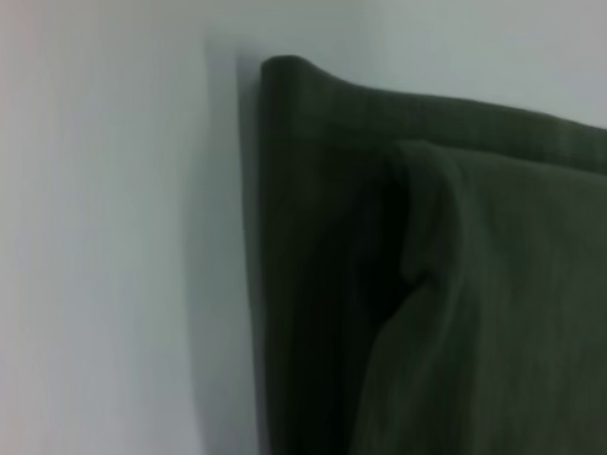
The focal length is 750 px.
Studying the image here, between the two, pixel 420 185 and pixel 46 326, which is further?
pixel 420 185

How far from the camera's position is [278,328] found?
0.18 m

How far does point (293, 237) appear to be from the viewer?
0.618ft

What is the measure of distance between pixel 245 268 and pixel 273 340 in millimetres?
19

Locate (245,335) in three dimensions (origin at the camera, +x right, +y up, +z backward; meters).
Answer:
(-0.014, -0.026, -0.181)

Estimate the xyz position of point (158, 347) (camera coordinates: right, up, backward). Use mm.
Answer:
(-32, -27, -164)

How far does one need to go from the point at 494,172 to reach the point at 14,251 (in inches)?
5.22

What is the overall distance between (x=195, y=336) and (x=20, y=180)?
0.171 ft

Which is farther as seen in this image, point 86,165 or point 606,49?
point 606,49

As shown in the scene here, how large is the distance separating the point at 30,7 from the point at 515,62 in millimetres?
176

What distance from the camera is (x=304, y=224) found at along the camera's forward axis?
190mm

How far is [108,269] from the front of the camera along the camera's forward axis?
0.16 m

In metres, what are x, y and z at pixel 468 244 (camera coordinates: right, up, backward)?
(0.042, -0.004, -0.193)

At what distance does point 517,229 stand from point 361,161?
0.167ft

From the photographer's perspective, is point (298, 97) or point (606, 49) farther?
point (606, 49)

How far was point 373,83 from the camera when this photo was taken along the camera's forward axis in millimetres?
222

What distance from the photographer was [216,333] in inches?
6.90

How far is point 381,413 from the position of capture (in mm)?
181

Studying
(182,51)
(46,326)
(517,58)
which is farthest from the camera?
(517,58)

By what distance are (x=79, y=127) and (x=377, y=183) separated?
0.08m

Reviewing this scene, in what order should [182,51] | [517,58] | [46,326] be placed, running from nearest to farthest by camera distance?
[46,326]
[182,51]
[517,58]

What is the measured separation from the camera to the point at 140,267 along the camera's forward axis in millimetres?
164

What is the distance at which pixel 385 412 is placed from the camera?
182 millimetres
